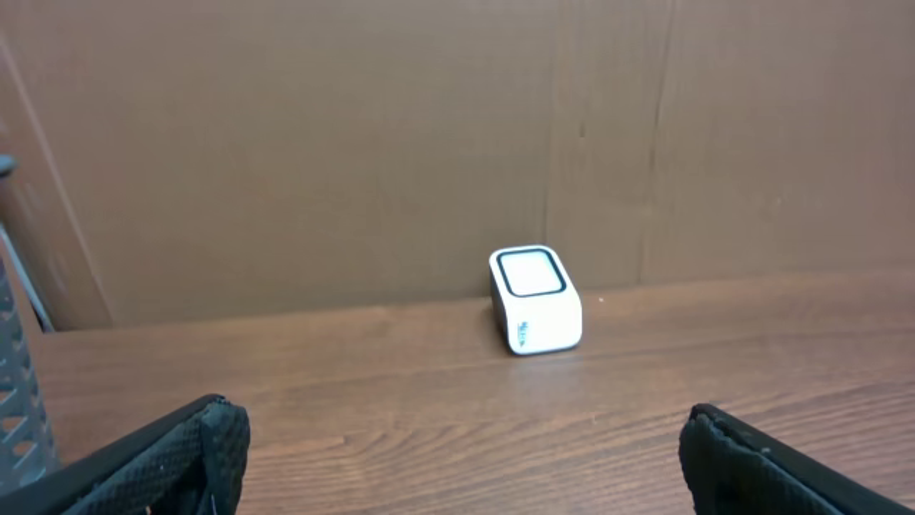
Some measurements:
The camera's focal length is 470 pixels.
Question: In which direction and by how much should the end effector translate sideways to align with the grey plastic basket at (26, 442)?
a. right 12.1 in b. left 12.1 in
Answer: b. left 12.1 in

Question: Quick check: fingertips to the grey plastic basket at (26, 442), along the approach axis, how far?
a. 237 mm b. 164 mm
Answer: b. 164 mm

